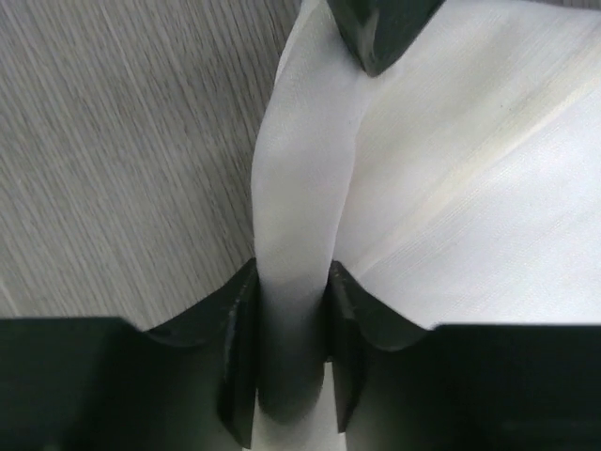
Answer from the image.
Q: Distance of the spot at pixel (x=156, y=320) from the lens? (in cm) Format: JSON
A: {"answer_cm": 15.0}
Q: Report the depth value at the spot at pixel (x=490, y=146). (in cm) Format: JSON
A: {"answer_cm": 15.6}
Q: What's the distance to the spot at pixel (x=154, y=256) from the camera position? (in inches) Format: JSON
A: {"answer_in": 5.7}
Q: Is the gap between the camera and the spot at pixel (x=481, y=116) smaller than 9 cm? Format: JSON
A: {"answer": false}
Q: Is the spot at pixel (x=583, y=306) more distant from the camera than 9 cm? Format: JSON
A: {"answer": true}
